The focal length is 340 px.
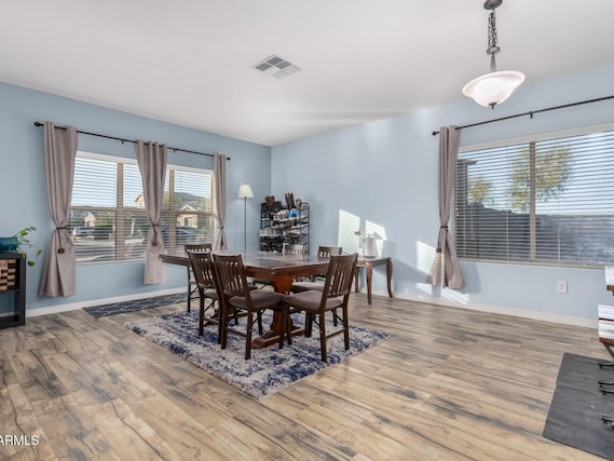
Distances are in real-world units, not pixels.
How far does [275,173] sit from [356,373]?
4971 mm

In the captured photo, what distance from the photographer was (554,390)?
216cm

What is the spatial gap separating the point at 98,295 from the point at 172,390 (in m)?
3.08

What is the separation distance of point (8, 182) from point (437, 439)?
4881 mm

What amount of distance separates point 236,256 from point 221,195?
352 centimetres

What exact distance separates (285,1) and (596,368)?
3.49 m

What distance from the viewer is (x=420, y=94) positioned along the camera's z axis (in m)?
4.17

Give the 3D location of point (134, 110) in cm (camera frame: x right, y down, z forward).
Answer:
(-242, -168, 476)

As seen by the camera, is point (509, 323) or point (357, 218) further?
point (357, 218)

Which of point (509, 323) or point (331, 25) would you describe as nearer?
point (331, 25)

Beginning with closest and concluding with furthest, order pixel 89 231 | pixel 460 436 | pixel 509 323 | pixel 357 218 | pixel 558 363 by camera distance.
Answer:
pixel 460 436
pixel 558 363
pixel 509 323
pixel 89 231
pixel 357 218

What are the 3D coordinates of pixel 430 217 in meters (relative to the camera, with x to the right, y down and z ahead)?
(1.68, -0.18, 4.63)

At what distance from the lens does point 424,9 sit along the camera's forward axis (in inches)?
99.8

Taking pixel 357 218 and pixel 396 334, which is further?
pixel 357 218

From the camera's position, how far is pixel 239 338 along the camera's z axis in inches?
125

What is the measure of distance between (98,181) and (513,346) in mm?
5211

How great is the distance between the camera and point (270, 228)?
251 inches

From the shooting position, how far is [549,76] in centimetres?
368

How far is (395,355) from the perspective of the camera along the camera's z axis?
9.07 ft

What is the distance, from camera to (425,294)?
184 inches

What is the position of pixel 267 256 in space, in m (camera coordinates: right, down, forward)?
(-0.43, 0.28, 3.66)

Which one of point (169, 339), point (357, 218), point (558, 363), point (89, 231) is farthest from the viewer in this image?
point (357, 218)

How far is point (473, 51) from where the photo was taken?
10.3 ft
